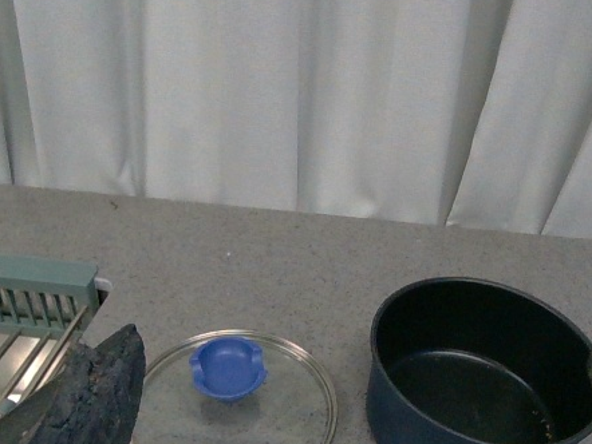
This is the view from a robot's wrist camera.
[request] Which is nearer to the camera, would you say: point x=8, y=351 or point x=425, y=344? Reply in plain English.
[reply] Of point x=8, y=351 and point x=425, y=344, the shallower in depth is point x=425, y=344.
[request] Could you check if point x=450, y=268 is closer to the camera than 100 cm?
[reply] yes
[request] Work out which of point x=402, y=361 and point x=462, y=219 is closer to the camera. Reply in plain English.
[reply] In the comparison between point x=402, y=361 and point x=462, y=219, the closer to the camera is point x=402, y=361.
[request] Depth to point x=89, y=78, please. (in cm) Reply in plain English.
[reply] The photo places point x=89, y=78 at a depth of 64.7 cm.
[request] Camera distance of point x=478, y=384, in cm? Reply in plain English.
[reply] The distance between the camera and point x=478, y=384 comes out to 45.2 cm.
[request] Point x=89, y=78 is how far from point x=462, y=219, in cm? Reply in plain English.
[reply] The Euclidean distance from point x=462, y=219 to point x=89, y=78 measures 49.4 cm.
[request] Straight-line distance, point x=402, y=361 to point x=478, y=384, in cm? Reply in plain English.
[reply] The 3D distance between point x=402, y=361 and point x=478, y=384 comes to 6.8 cm.
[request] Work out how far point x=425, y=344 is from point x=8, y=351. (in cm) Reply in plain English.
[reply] Straight-line distance, point x=425, y=344 to point x=8, y=351: 43.9 cm.
